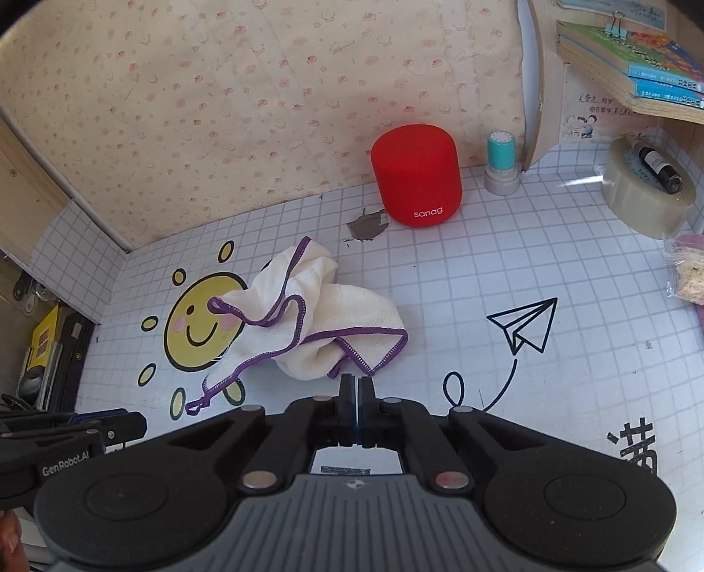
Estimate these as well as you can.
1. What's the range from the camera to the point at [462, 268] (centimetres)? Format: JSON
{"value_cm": 26.9}
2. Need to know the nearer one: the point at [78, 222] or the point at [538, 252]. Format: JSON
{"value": "point at [538, 252]"}
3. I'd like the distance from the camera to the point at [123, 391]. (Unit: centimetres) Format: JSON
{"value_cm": 30.9}
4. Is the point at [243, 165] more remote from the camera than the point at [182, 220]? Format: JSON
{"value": false}
